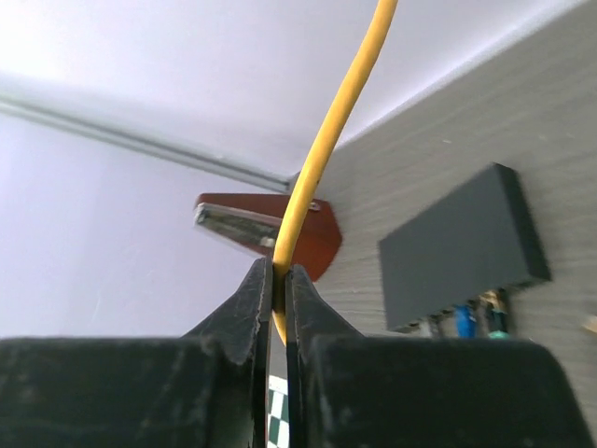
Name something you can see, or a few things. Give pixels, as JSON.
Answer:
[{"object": "yellow cable", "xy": [329, 131]}]

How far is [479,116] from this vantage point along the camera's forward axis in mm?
389

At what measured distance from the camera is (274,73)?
51.1 centimetres

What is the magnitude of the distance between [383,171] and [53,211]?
1.844 feet

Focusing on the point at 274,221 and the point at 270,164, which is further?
the point at 270,164

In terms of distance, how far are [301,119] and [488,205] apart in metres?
0.352

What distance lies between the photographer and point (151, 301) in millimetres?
736

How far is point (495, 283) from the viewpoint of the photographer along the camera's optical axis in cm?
30.1

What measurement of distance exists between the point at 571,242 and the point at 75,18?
550 millimetres

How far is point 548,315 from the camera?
11.26 inches

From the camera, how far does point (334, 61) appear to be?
0.473 meters

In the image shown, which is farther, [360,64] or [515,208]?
[515,208]

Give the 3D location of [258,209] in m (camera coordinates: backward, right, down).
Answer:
(-0.559, -0.055, -0.020)

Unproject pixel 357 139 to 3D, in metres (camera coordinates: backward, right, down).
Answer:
(-0.597, 0.087, -0.124)

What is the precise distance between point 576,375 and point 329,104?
0.422 meters

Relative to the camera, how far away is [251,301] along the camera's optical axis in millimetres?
100

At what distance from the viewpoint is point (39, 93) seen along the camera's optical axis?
2.150ft
